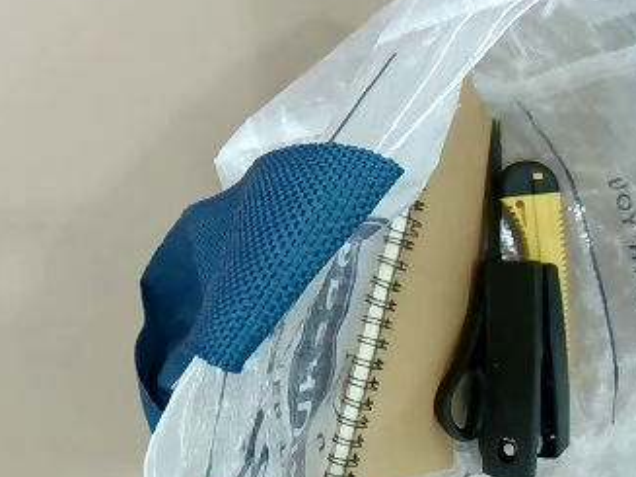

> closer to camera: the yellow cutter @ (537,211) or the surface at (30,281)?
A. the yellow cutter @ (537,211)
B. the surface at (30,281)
A
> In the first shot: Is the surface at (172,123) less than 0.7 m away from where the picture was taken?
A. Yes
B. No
A
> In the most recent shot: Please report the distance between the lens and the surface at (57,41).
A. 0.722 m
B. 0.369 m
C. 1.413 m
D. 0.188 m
B
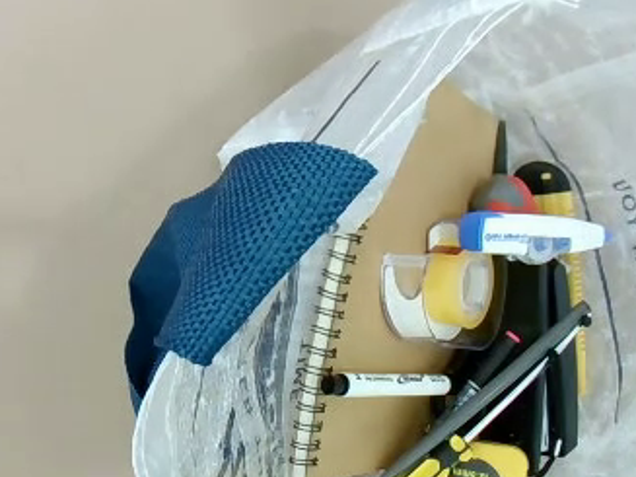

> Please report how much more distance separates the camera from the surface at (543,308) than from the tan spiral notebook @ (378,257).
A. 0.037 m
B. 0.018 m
A
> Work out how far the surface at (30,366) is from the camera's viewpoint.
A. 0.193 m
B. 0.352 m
B
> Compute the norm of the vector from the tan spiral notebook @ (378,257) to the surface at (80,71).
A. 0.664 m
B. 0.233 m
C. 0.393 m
B
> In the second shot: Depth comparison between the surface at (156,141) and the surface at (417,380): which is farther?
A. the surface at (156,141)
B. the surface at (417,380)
A
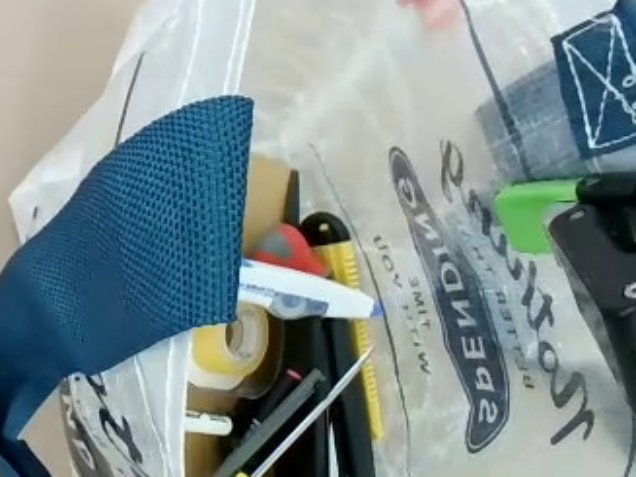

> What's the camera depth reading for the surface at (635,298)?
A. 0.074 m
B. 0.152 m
B
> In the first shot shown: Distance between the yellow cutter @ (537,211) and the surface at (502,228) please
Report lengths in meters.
0.016 m
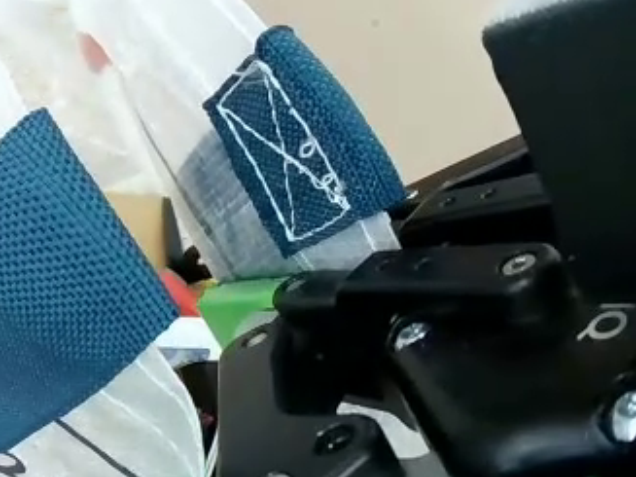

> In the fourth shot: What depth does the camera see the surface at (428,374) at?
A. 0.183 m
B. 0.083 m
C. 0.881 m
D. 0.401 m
B
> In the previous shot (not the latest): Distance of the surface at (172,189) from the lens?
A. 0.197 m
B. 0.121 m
B
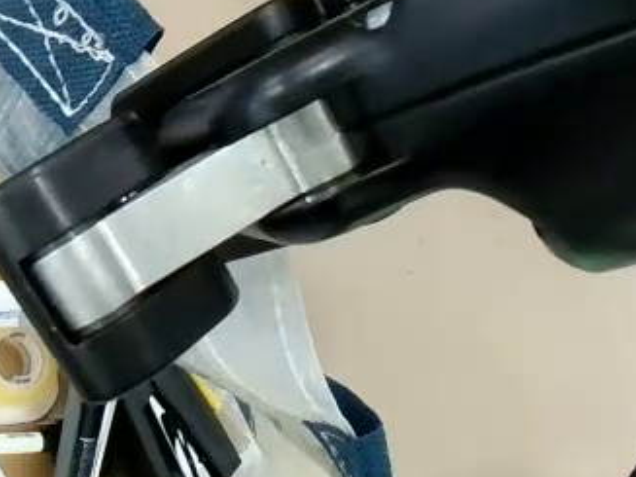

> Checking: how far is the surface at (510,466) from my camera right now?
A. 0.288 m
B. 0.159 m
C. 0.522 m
C
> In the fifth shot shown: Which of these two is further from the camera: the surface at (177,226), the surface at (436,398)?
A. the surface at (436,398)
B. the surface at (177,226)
A
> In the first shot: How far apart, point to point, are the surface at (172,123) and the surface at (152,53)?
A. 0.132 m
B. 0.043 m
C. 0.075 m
B
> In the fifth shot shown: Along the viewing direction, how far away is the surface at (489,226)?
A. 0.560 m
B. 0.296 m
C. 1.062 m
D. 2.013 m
A
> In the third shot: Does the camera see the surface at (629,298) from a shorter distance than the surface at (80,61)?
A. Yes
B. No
A
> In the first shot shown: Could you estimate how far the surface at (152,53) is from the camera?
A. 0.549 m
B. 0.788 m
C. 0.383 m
C
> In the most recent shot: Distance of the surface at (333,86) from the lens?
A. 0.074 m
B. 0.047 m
A
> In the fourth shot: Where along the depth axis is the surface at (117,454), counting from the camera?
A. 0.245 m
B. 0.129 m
B
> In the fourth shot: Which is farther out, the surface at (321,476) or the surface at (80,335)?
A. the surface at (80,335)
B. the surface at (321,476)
A
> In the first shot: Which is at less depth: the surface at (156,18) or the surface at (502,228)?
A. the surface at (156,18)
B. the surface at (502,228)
B
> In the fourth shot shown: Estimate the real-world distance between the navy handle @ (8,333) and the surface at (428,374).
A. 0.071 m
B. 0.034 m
A
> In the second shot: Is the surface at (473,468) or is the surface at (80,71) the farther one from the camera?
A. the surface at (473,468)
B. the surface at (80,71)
B
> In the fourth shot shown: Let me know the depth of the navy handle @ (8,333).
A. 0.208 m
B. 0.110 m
B
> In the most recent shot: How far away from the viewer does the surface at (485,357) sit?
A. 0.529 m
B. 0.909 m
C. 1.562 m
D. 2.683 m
A
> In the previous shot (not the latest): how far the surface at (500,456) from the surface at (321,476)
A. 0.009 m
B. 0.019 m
B
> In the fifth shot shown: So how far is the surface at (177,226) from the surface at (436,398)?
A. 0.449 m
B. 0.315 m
A
